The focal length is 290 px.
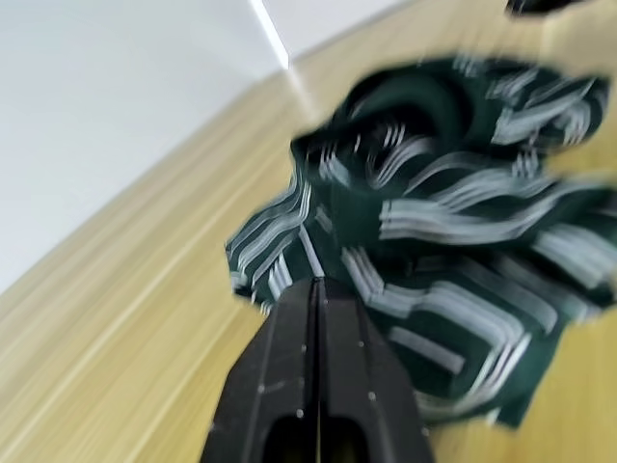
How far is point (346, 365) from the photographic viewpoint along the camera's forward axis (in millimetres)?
60

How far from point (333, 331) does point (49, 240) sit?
0.637m

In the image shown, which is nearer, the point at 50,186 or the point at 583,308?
the point at 583,308

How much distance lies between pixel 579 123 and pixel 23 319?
557mm

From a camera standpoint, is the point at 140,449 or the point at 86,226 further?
the point at 86,226

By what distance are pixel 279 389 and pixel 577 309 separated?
0.095m

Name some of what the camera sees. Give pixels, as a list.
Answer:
- striped fabric (454,221)
- pale wall (115,107)

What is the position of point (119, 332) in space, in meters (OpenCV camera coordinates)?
(-0.150, 0.064, 0.228)

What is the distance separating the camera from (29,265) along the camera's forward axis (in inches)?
19.28

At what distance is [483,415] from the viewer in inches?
3.30

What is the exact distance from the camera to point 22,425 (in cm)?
20.2

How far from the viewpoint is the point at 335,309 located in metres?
0.074

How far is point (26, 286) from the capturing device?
0.452 metres

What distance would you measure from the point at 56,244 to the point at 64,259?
9.7cm

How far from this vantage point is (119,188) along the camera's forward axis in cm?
58.1

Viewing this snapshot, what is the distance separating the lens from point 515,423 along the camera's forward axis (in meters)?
0.086

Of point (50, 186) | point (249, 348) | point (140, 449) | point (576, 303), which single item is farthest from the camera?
point (50, 186)

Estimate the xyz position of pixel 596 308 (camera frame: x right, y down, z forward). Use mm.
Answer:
(89, 18, 91)
